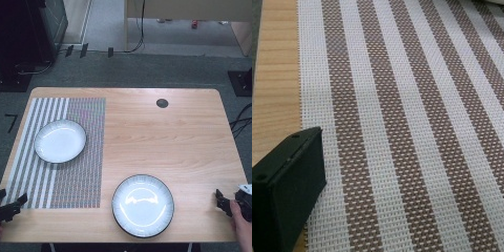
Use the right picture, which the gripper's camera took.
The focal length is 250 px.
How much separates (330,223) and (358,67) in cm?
8.1

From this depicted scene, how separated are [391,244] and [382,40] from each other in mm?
113

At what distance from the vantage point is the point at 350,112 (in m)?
0.122

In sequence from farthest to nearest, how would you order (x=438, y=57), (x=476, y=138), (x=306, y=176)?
(x=438, y=57), (x=476, y=138), (x=306, y=176)

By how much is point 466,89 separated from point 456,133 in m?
0.032

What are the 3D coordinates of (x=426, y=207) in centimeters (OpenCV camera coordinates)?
(2.0, 3.3, 10.1)

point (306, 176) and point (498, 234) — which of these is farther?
point (498, 234)

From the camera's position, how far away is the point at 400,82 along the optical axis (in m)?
0.136

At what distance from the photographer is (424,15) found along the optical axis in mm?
172

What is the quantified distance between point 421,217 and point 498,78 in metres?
0.098

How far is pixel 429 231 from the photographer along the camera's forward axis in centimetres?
9.6

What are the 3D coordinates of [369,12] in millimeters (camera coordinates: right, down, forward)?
(-5, -74, 166)

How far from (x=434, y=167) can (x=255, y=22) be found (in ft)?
3.902

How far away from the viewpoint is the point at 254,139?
111 millimetres

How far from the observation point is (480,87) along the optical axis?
0.464ft

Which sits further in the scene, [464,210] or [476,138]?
[476,138]

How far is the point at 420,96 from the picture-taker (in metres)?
0.133

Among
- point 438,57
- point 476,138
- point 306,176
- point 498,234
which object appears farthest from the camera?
point 438,57

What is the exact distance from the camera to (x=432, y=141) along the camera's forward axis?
11.8 centimetres

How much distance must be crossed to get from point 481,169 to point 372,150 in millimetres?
51

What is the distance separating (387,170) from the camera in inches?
4.26

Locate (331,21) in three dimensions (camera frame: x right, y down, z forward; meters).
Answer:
(-0.027, -0.063, 0.157)

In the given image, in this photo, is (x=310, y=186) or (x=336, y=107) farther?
(x=336, y=107)
